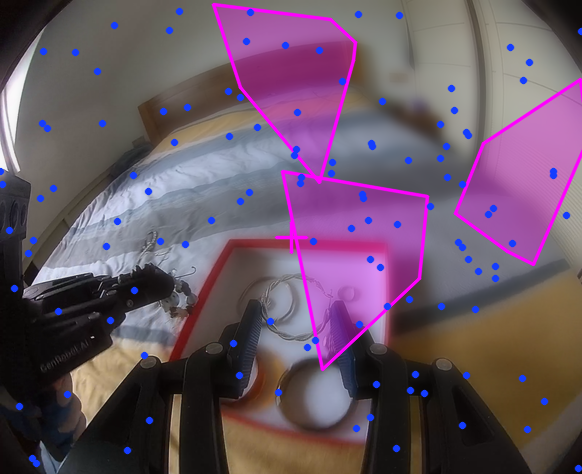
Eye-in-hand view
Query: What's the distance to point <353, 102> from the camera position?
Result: The depth is 41.8 inches.
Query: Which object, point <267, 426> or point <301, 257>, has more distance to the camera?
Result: It would be point <301, 257>.
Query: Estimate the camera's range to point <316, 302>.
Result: Looks like 9.7 inches.
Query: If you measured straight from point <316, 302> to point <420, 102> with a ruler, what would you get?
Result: Roughly 69.4 inches in a straight line.
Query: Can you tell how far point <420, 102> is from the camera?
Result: Estimated at 48.1 inches.
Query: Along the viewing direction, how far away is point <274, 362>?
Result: About 8.1 inches from the camera.
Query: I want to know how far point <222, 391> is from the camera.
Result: Its depth is about 2.5 inches.
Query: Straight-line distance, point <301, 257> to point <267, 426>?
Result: Roughly 7.9 inches.
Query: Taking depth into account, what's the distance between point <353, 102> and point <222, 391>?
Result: About 54.6 inches.
